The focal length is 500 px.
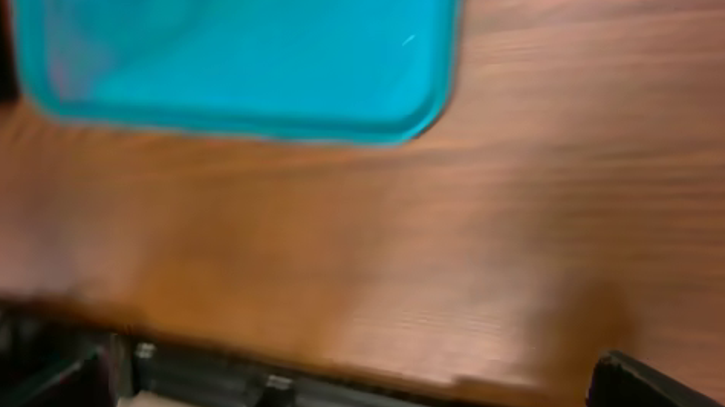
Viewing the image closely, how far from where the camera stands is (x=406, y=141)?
0.368 metres

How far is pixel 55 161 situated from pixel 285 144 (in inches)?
10.50

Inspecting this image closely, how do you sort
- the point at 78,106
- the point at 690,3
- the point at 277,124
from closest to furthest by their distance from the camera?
the point at 690,3 < the point at 277,124 < the point at 78,106

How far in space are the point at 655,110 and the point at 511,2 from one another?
0.113m

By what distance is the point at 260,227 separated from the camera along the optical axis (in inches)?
16.82

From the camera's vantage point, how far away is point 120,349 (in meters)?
0.496

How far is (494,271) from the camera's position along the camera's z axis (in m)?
0.366

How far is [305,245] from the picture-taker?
41.8cm

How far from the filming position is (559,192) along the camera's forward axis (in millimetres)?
340

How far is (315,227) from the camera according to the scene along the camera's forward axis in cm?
41.1

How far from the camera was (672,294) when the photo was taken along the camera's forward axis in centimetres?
33.0

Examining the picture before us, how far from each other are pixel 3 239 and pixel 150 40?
31.2 cm

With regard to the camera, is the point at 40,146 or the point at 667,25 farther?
the point at 40,146

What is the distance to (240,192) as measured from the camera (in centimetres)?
42.6

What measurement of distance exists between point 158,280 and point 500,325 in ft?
1.050

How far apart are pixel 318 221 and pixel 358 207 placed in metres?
0.038

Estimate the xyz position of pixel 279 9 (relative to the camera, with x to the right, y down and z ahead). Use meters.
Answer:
(-0.065, -0.150, 0.379)

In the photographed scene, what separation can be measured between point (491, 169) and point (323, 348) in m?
0.210

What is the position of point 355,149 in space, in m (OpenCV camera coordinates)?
(-0.006, -0.042, 0.383)

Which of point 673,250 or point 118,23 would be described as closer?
point 673,250

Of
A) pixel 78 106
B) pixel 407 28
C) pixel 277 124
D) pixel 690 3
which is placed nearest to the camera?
pixel 690 3

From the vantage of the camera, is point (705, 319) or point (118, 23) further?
point (118, 23)

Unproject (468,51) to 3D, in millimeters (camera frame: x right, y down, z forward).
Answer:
(73, -104, 339)
